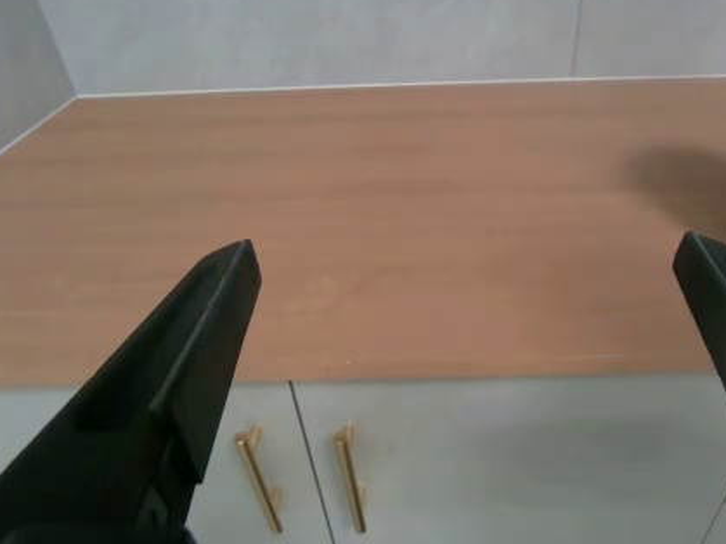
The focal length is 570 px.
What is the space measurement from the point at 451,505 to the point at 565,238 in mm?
279

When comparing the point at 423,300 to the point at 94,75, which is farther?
the point at 94,75

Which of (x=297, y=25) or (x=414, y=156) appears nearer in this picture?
(x=414, y=156)

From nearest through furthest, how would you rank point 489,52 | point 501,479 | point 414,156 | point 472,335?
point 472,335
point 501,479
point 414,156
point 489,52

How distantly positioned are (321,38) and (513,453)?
2.195 ft

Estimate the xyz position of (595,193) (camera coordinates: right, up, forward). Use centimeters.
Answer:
(24.1, 8.3, 56.5)

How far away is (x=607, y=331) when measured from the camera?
404 millimetres

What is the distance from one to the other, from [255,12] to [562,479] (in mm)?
753

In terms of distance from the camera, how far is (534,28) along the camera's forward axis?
2.683 ft

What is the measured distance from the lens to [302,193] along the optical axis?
2.056 feet

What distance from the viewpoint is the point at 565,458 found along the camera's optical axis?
0.473m

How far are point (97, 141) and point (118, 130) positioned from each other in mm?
36

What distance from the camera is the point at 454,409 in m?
0.430

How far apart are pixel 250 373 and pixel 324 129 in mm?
442

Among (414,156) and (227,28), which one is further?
(227,28)

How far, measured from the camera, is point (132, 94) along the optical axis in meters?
0.951

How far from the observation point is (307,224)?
0.575 m

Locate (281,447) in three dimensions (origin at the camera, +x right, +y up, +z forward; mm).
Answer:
(-68, -148, 481)

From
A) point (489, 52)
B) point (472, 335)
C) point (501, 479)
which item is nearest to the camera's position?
point (472, 335)

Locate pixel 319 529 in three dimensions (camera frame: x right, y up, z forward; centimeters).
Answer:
(-4.4, -26.5, 58.3)

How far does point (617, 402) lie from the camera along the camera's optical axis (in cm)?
41.8

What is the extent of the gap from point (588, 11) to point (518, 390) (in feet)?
2.111

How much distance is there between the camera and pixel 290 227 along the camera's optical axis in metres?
0.572
